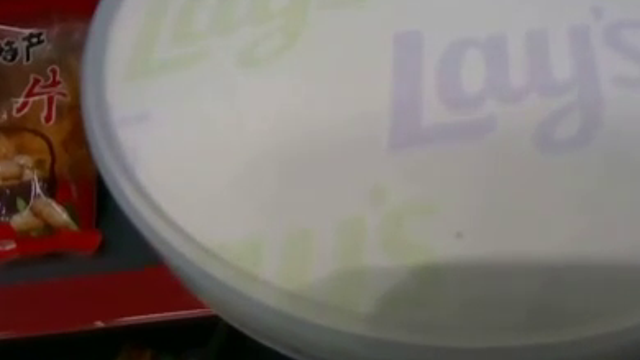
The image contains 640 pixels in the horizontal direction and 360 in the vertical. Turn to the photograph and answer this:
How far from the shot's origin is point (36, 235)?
41.3cm

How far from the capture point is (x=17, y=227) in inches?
16.36

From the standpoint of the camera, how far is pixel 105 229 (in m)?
0.425

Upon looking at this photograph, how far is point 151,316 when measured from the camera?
1.241ft

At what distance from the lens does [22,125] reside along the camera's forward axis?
0.438 meters

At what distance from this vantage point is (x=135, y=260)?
0.392 m

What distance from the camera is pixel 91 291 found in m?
0.390

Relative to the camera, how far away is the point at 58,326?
39.4cm

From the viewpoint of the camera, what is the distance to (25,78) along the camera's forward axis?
18.24 inches
